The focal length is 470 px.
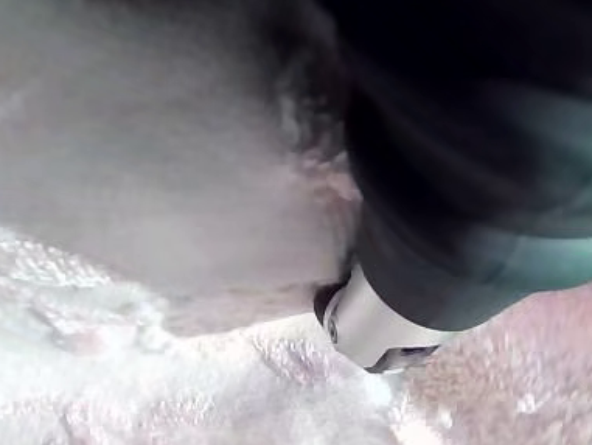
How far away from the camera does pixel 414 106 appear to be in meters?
0.078

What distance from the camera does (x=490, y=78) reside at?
6.9 centimetres

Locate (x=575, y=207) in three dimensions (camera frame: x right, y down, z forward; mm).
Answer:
(48, -3, 75)

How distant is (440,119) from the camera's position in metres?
0.076

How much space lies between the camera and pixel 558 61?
6.2 centimetres

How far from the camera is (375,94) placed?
83mm

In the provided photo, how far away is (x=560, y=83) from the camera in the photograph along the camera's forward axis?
2.51 inches

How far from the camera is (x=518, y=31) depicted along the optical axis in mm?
63

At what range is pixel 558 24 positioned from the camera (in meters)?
0.059

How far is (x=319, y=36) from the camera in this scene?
4.38 inches
